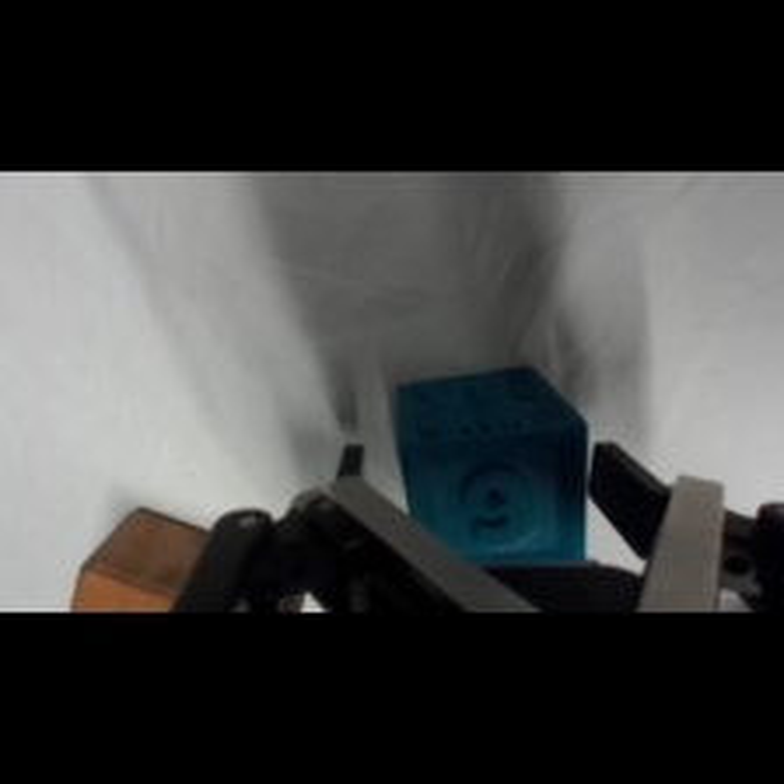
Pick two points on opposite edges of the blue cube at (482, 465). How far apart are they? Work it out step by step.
Real size: about 5.8 cm
Endpoints: (400, 465), (586, 465)
Apparent size = 586 - 400 = 186 px
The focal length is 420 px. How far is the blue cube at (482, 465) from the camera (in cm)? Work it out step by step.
Depth = focal length * real size / apparent size = 420 * 5.8 / 186 = 13.1 cm
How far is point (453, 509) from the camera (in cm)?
13.7
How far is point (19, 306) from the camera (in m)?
0.162
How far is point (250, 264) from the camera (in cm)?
15.6
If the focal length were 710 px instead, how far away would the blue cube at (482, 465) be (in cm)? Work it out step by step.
Depth = focal length * real size / apparent size = 710 * 5.8 / 186 = 22.1 cm
